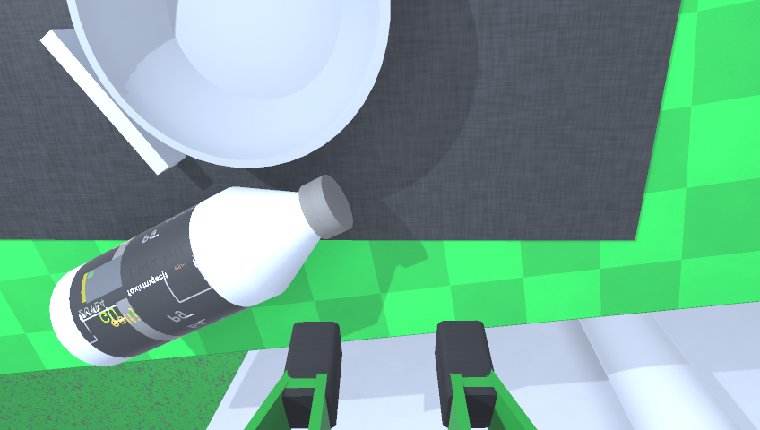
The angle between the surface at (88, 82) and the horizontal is 0°.
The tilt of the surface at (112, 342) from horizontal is 16°.
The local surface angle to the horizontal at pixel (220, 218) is 54°.
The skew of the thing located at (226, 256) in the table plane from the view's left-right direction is 28°.
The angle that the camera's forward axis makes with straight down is 24°.
